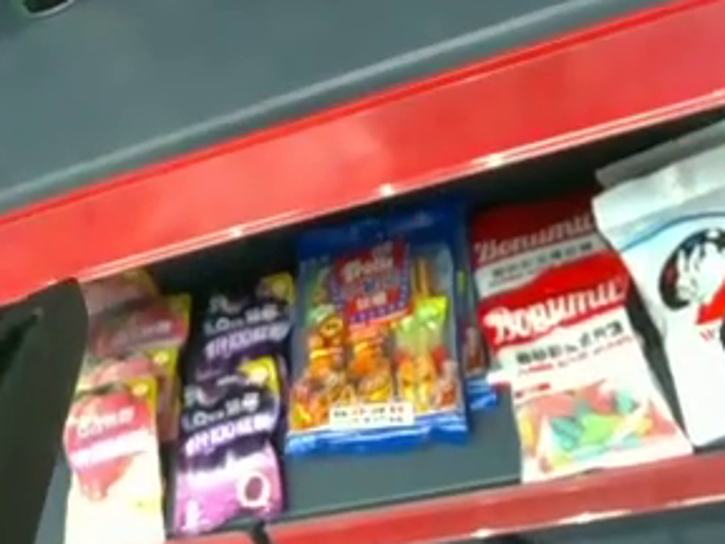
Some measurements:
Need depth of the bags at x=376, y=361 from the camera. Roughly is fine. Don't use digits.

twenty-eight inches

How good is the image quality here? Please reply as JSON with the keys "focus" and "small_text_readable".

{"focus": "soft and somewhat blurry", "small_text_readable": false}

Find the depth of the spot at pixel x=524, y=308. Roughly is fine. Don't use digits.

twenty-seven inches

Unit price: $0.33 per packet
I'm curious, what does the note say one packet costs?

The note says one packet costs $0.33.

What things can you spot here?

I can spot several colorful candy or snack packets, a grey shelf with red edging, and a dark object at the left edge.

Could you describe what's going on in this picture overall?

The photo shows a tilted view of a dark grey store-style shelf with shiny red edges, holding colorful packets that look like candy or snacks. The packets include pink, purple and blue ones, plus red-and-white and mostly white ones toward the right. A dark object, possibly part of a gripper, pokes in at the left edge.

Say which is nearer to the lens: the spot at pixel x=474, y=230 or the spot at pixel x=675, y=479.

the spot at pixel x=675, y=479

